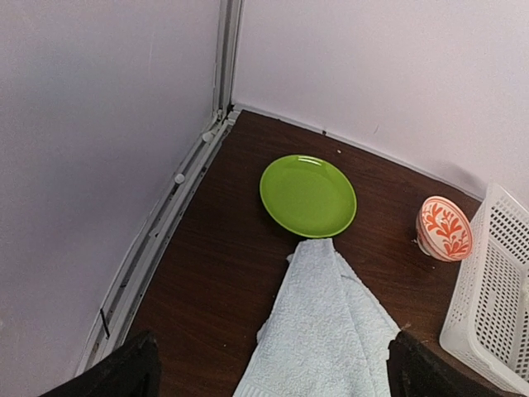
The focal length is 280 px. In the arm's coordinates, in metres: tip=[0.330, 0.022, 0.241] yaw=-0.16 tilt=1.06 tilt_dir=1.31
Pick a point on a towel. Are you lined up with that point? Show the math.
Towel: pixel (326, 335)
Going straight down, the gripper lands at: (236, 370)
Error right in the image ≈ 0.099 m
Error up in the image ≈ 0.042 m
Image right, in the arm's axes = (cos(yaw), sin(yaw)) = (cos(-0.16), sin(-0.16)) = (0.987, -0.159)
Image up, in the arm's axes = (-sin(yaw), cos(yaw)) = (0.159, 0.987)
Move = error right * image right + error up * image up = 0.099 * (0.987, -0.159) + 0.042 * (0.159, 0.987) = (0.104, 0.026) m
Target = tip + move = (0.330, 0.022) + (0.104, 0.026) = (0.434, 0.048) m
Distance to move = sqrt(0.104^2 + 0.026^2) = 0.107 m
Lined up (within 0.02 m)? 0.107 >= 0.02, so no
